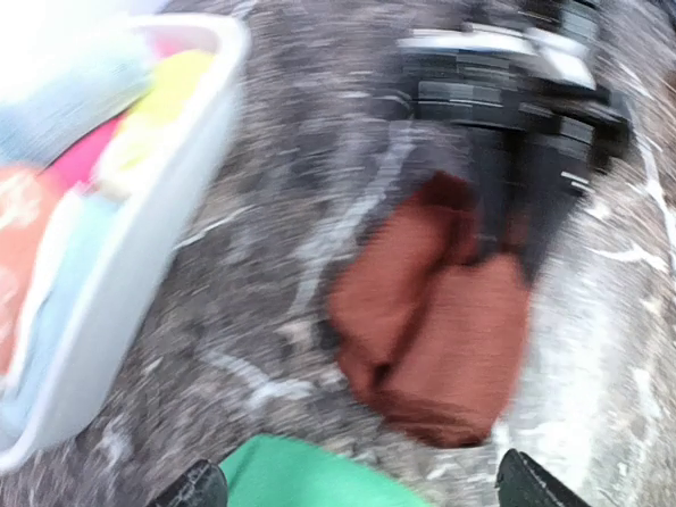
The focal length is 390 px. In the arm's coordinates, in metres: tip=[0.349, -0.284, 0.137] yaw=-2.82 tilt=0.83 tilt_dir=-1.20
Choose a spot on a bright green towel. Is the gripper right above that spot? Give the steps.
Bright green towel: at (297, 495)
Going straight down, the gripper lands at: (375, 456)
Error right in the image: about -0.042 m
Error up in the image: about -0.022 m
Image right, in the arm's axes = (cos(yaw), sin(yaw)) = (cos(-2.82), sin(-2.82)) = (-0.949, -0.316)
Image up, in the arm's axes = (-sin(yaw), cos(yaw)) = (0.316, -0.949)
Move = error right * image right + error up * image up = -0.042 * (-0.949, -0.316) + (-0.022) * (0.316, -0.949) = (0.033, 0.034) m
Target = tip + move = (0.349, -0.284) + (0.033, 0.034) = (0.382, -0.250) m
Length of the move = sqrt(0.033^2 + 0.034^2) = 0.047 m
Lined up (within 0.02 m)? 0.047 >= 0.02, so no
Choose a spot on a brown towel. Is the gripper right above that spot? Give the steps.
Brown towel: at (433, 326)
Going straight down, the gripper lands at: (375, 456)
Error right in the image: about 0.030 m
Error up in the image: about 0.063 m
Image right, in the arm's axes = (cos(yaw), sin(yaw)) = (cos(-2.82), sin(-2.82)) = (-0.949, -0.316)
Image up, in the arm's axes = (-sin(yaw), cos(yaw)) = (0.316, -0.949)
Move = error right * image right + error up * image up = 0.030 * (-0.949, -0.316) + 0.063 * (0.316, -0.949) = (-0.009, -0.069) m
Target = tip + move = (0.349, -0.284) + (-0.009, -0.069) = (0.340, -0.353) m
Length of the move = sqrt((-0.009)^2 + (-0.069)^2) = 0.070 m
Lined up (within 0.02 m)? 0.070 >= 0.02, so no
